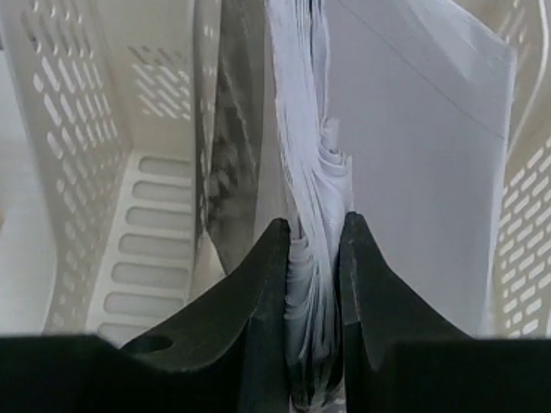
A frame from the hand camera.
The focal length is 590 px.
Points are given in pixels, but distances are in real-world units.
the point at (23,40) to the point at (227,340) straight line - 25 cm
the point at (287,238) → the point at (159,23) length - 28 cm
the point at (178,320) depth estimate - 9 cm
the point at (178,320) ↔ the point at (97,259) distance - 39 cm
measured depth of the point at (287,238) - 13 cm
